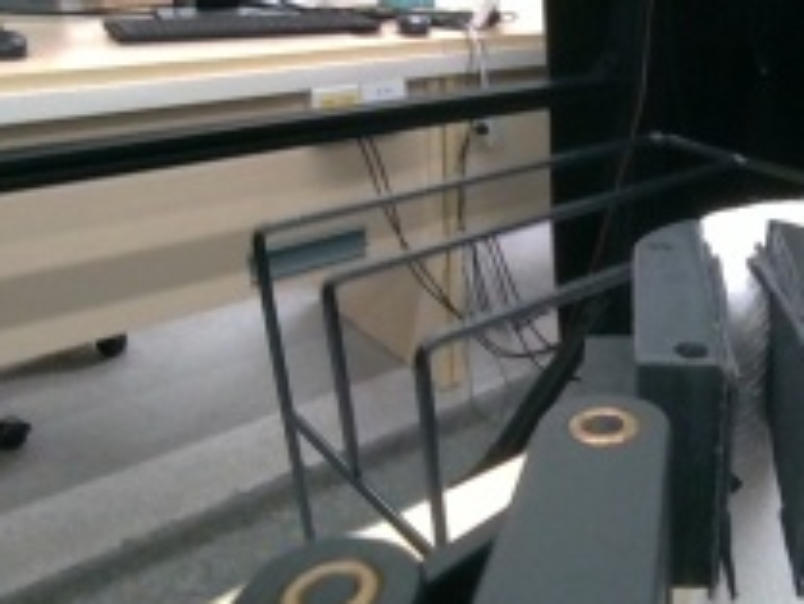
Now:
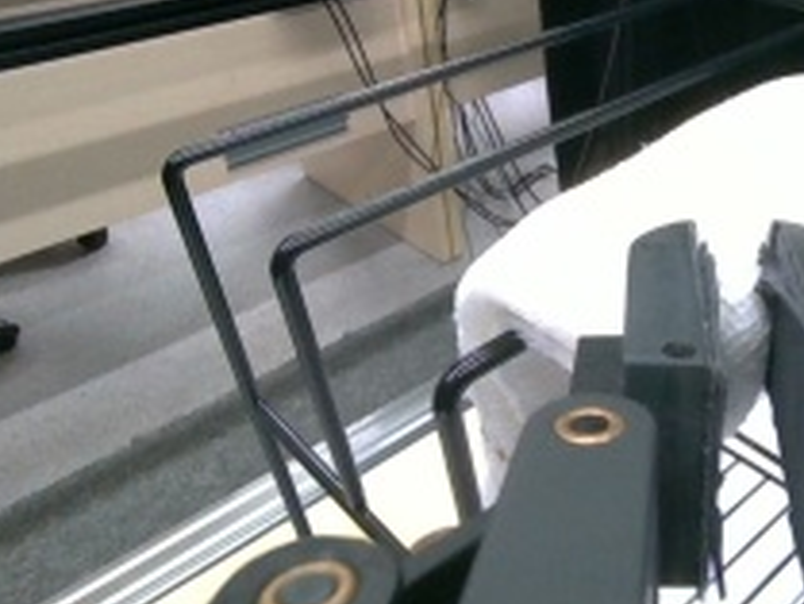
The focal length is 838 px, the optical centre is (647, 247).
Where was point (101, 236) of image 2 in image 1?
[119, 344]
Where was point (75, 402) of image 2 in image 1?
[72, 501]
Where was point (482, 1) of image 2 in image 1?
[500, 148]
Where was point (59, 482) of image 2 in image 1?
[45, 579]
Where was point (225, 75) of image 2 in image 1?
[260, 199]
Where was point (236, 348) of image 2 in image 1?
[271, 369]
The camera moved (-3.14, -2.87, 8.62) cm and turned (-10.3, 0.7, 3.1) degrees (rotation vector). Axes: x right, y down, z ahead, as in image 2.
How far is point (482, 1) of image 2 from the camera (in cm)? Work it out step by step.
In image 1: (500, 148)
Lens distortion: small
Without the rotation = (500, 148) rotated by (10.3, -0.7, -3.1) degrees = (474, -1)
Shift in x = 474 - 482 = -8 px, too small to triangulate
Depth by eye ≈ 153.2 cm
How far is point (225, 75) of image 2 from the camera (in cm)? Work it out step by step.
In image 1: (260, 199)
Lens distortion: small
Without the rotation = (260, 199) rotated by (10.3, -0.7, -3.1) degrees = (231, 66)
Shift in y = 66 - 75 = -9 px, too small to triangulate
Depth by eye ≈ 126.7 cm
